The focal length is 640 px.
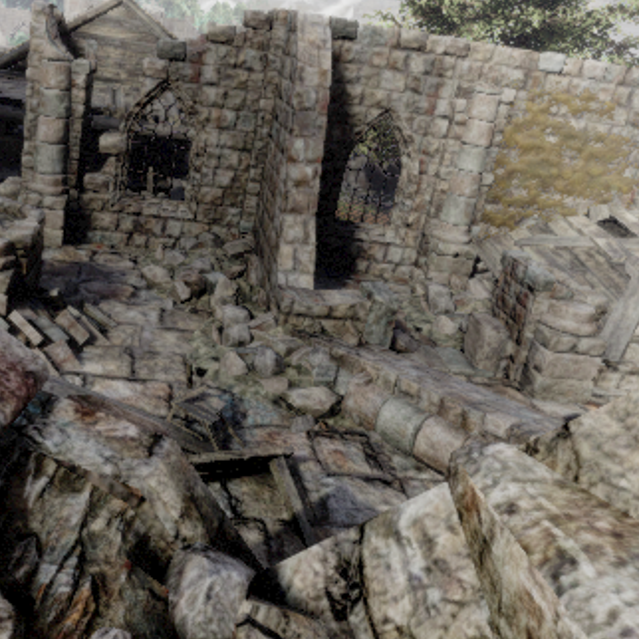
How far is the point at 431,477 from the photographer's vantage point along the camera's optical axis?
9.39 metres

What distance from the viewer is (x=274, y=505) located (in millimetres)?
8060

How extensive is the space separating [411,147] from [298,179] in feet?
15.4

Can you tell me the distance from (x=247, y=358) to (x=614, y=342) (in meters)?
7.19

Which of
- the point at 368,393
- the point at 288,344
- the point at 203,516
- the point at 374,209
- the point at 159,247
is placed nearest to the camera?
the point at 203,516

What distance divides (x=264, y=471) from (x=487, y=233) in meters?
10.8

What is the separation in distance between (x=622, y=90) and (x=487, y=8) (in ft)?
29.6

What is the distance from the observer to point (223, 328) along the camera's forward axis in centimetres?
1156

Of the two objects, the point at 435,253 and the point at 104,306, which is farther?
the point at 435,253

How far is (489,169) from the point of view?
16.2m

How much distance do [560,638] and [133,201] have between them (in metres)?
14.6

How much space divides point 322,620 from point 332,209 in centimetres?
1457

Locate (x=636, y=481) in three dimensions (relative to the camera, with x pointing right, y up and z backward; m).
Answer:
(0.83, -0.41, -2.00)

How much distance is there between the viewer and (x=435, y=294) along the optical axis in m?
14.9

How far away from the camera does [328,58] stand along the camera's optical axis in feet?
40.2

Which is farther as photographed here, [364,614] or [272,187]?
[272,187]

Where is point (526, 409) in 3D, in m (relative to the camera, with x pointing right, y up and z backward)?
(2.83, -1.17, -10.02)

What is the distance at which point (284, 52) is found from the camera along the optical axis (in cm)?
1345

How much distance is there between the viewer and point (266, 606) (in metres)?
1.78

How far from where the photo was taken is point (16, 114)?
18.2 metres

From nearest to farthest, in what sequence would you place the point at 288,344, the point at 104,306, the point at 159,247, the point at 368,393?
1. the point at 368,393
2. the point at 288,344
3. the point at 104,306
4. the point at 159,247

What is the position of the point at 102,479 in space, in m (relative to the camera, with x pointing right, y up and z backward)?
(-0.61, -0.44, -1.77)

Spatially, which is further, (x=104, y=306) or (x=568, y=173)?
(x=568, y=173)
